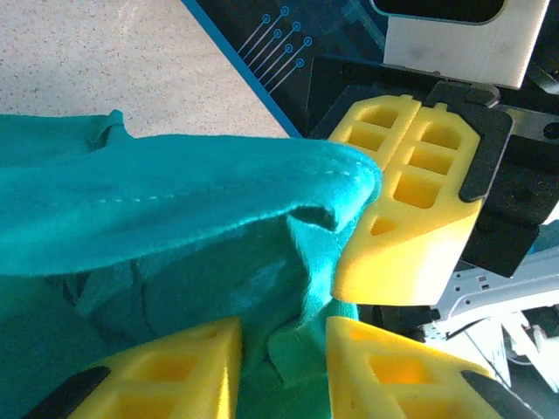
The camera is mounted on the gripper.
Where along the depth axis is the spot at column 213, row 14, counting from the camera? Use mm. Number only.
722
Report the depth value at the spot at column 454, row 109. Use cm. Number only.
10.6
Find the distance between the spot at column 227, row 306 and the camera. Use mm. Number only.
95
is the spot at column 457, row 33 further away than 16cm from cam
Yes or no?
no
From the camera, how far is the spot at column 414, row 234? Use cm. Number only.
7.9
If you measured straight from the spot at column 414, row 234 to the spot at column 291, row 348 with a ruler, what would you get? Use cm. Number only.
4.2
